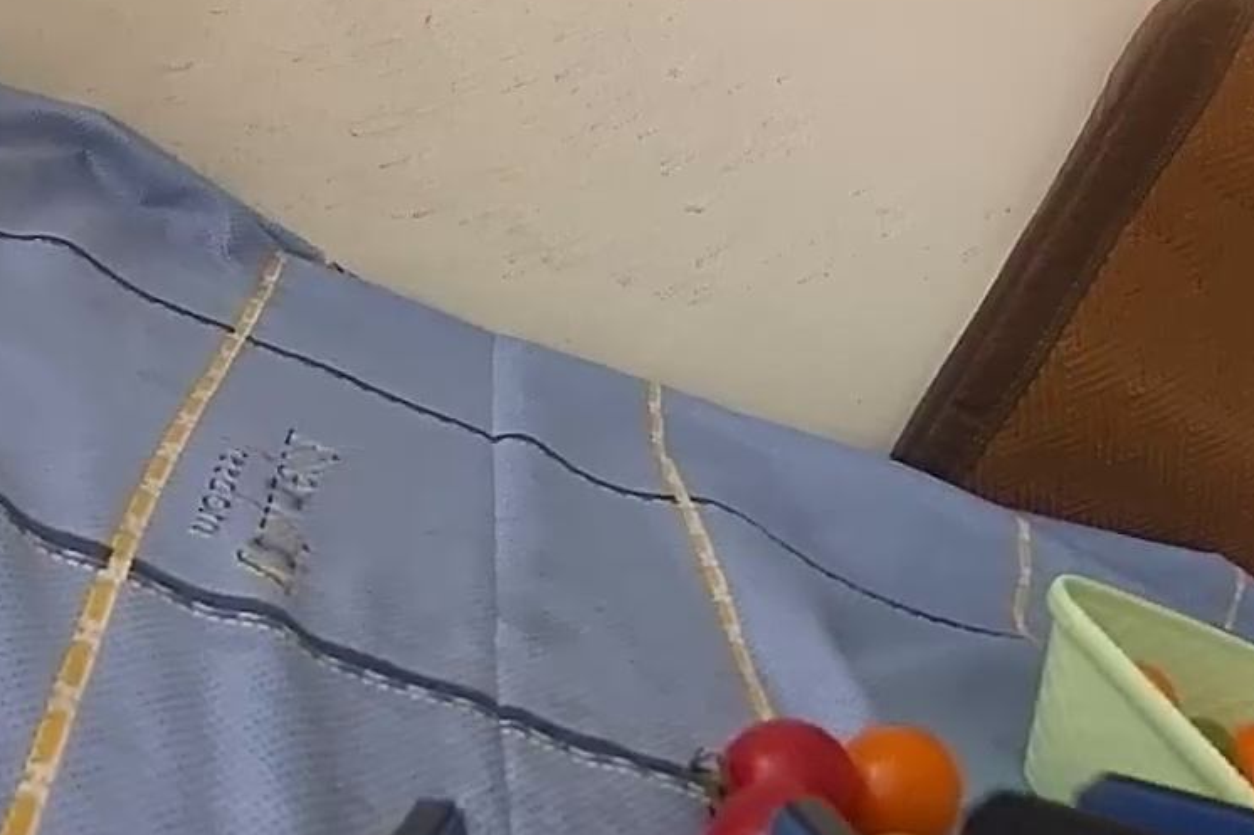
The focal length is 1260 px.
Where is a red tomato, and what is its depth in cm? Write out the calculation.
Pixel: (779, 751)
Edges: (726, 747), (858, 779)
Apparent size = sqrt((858 - 726)^2 + (779 - 747)^2) = 136 px
Physical size ≈ 3.0 cm
Distance from the camera = focal length * physical size / apparent size = 1260 * 3.0 / 136 = 27.8 cm
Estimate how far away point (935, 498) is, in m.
0.515
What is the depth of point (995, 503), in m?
0.523
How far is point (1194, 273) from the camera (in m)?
0.510
